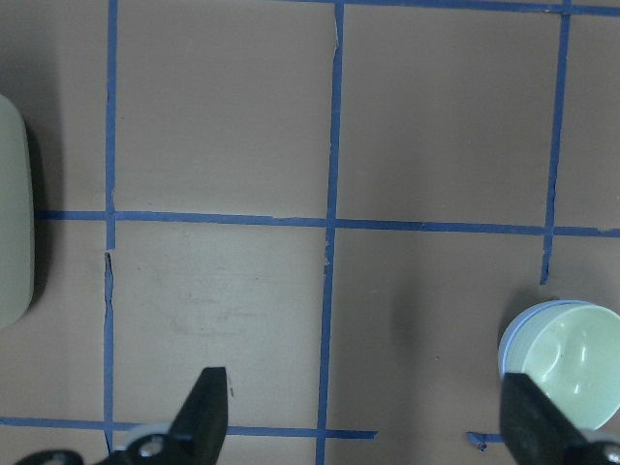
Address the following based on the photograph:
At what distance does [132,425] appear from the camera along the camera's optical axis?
1.674 ft

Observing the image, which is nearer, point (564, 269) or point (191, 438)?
point (191, 438)

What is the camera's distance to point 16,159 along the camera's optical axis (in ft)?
1.481

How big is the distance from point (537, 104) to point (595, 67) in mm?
73

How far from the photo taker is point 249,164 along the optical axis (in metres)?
0.489

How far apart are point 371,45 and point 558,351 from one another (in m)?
0.390

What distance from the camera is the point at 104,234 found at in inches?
19.46

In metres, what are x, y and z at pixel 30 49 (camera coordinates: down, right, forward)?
(-0.198, -0.303, 0.480)

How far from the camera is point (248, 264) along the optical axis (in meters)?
0.496

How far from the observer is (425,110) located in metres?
0.484

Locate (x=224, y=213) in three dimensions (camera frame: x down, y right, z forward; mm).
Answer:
(-23, -97, 492)

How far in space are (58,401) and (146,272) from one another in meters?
0.181

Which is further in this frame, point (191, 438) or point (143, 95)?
point (143, 95)

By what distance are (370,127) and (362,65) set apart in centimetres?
6.6

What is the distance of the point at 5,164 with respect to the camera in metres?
0.435

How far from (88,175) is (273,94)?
220 mm

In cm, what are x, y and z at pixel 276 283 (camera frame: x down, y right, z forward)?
(5.4, -4.0, 49.7)

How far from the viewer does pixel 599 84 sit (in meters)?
0.482

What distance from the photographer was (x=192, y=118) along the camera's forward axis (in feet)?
1.592

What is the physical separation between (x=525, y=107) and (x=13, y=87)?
1.816 ft

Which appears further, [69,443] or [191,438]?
[69,443]
